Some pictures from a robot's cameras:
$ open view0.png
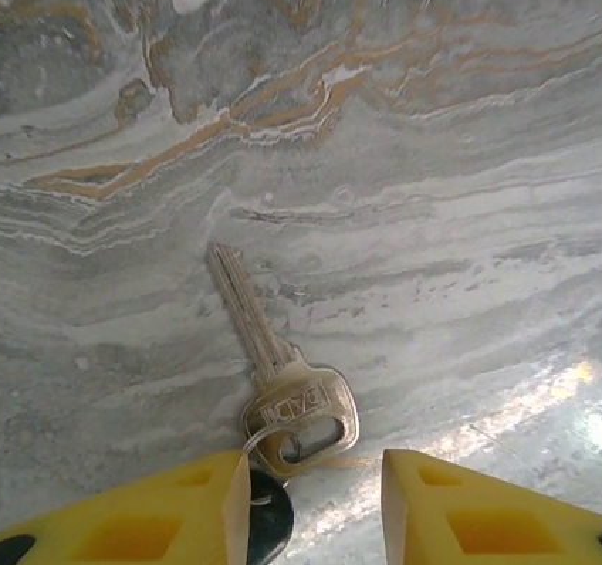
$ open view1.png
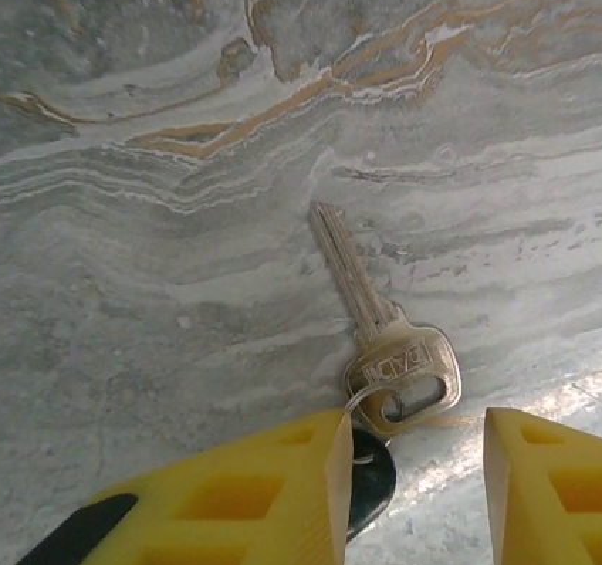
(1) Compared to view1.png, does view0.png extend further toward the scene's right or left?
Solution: Right
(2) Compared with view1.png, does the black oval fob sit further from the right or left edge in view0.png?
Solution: Right
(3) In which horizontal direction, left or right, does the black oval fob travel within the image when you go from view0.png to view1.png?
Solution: Right
